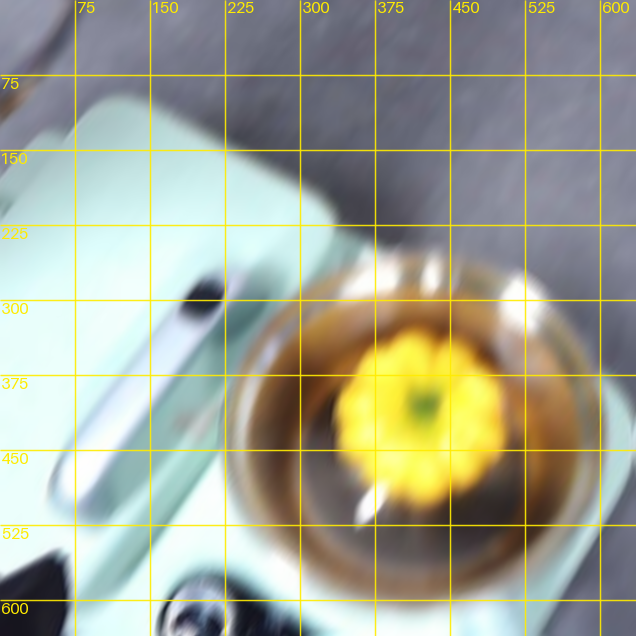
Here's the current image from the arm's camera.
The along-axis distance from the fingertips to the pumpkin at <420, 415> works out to 21.8 centimeters.
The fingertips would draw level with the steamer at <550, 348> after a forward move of 19.3 centimeters.
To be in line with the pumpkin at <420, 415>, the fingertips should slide 2.9 centimeters right.
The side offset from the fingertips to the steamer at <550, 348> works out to 7.7 centimeters right.
